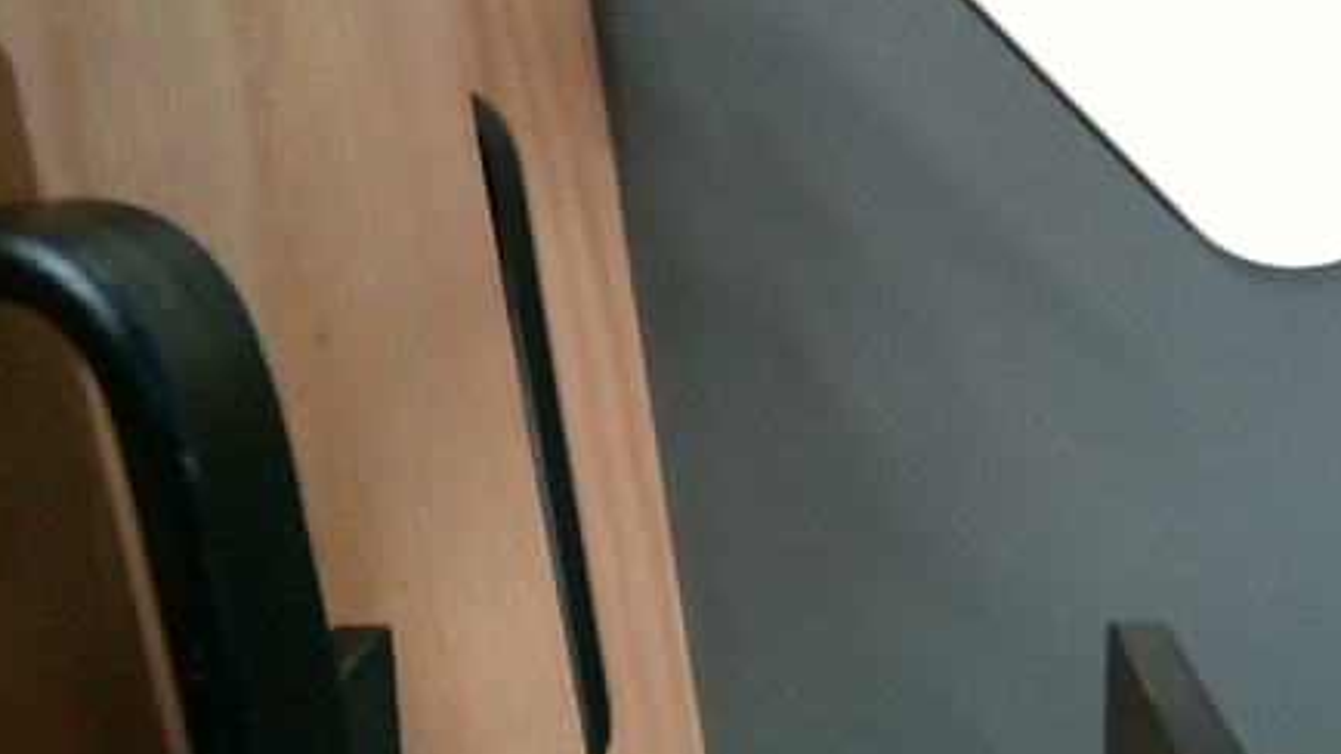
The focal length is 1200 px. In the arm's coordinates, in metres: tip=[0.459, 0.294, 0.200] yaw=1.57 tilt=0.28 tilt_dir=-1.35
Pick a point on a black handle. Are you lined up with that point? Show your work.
Black handle: pixel (202, 452)
Where the gripper would land: (982, 277)
Offset right in the picture ≈ -0.029 m
Offset up in the picture ≈ 0.044 m, ignoring height (the point only appears below the landing spot because of the viewpoint)
Picture right, in the arm's axes = (cos(yaw), sin(yaw)) = (cos(1.57), sin(1.57)) = (0.001, 1.000)
Picture up, in the arm's axes = (-sin(yaw), cos(yaw)) = (-1.000, 0.001)
Move = offset right × picture right + offset up × picture up = -0.029 × (0.001, 1.000) + 0.044 × (-1.000, 0.001) = (-0.044, -0.029) m
Goal = tip + move = (0.459, 0.294) + (-0.044, -0.029) = (0.415, 0.265) m
Length of the move = √((-0.044)² + (-0.029)²) = 0.053 m
Lined up (within 0.02 m)? 0.053 ≥ 0.02, so no
